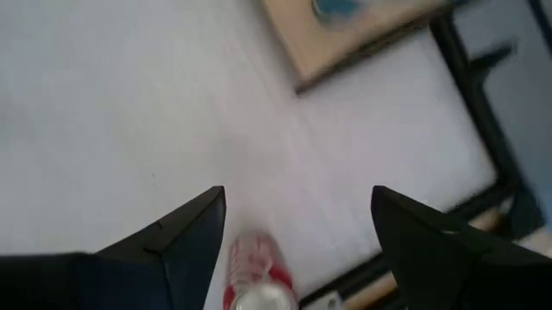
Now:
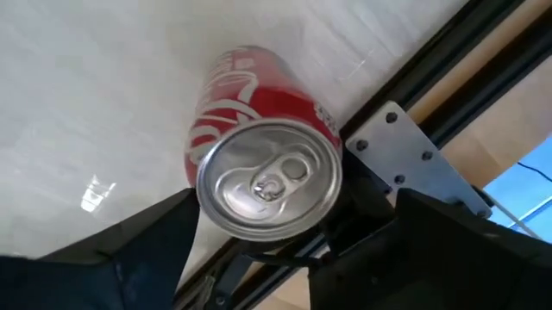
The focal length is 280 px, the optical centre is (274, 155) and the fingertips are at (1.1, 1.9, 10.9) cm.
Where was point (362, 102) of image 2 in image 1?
[316, 288]
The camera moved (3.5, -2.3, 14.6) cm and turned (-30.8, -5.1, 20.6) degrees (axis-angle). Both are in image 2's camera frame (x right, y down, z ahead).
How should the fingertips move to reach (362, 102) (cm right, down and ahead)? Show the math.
In image 1: (316, 288)
Lens distortion: small
Corrected for the turn = (316, 288) rotated by (30.8, 5.1, -20.6) degrees = (353, 107)
Disparity in x = 353 - 362 = -9 px, too small to triangulate
Estimated depth ~ 22.6 cm
Right of the camera = (x - centre x) * depth / focal length = (362 - 274) * 22.6 / 280 = 7.1 cm
Down from the camera = (y - centre y) * depth / focal length = (102 - 155) * 22.6 / 280 = -4.3 cm
Offset = (right, down, depth) - fingertips = (7.1, -4.3, 22.6) - (1.1, 1.9, 10.9) = (6.0, -6.2, 11.7) cm
Would the fingertips close on that exact spot? no
